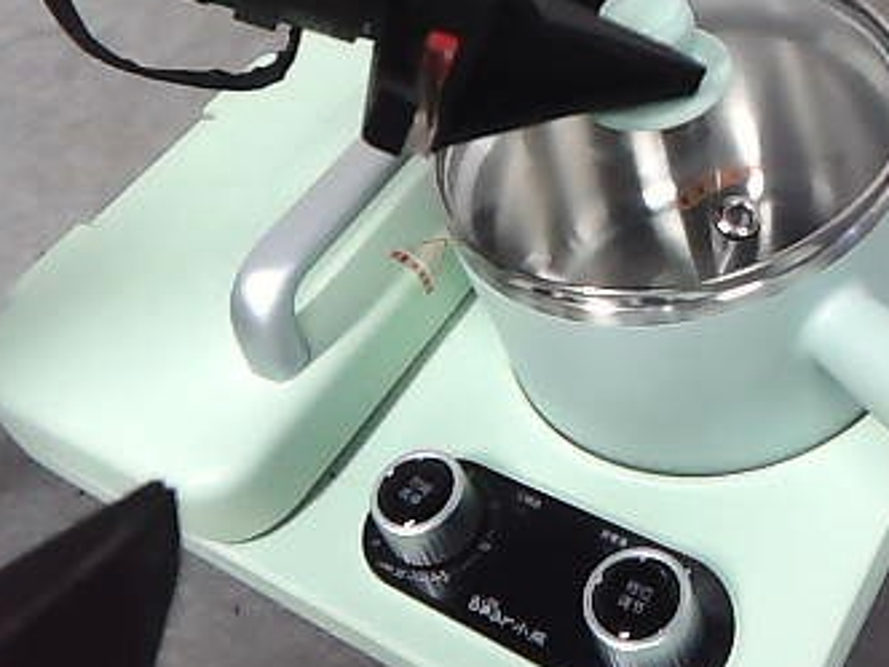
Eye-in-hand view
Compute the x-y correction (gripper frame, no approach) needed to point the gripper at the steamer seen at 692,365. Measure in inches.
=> right: 1.6in and down: 3.7in
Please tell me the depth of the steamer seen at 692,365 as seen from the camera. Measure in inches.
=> 14.0in
